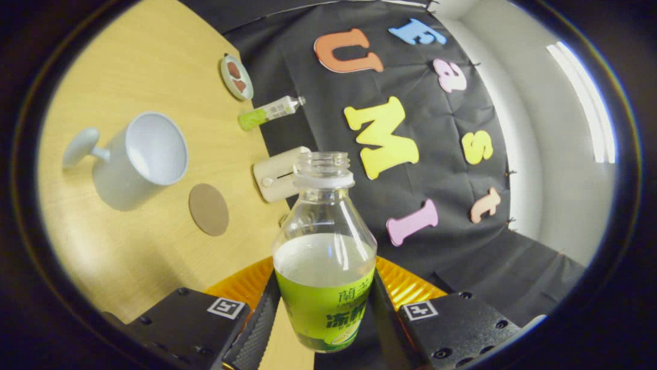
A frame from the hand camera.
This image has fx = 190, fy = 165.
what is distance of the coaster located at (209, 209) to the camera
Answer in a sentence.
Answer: Its depth is about 322 millimeters.
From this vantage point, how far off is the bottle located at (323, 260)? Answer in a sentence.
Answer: It's about 92 millimeters away.
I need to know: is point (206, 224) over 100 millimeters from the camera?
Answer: Yep.
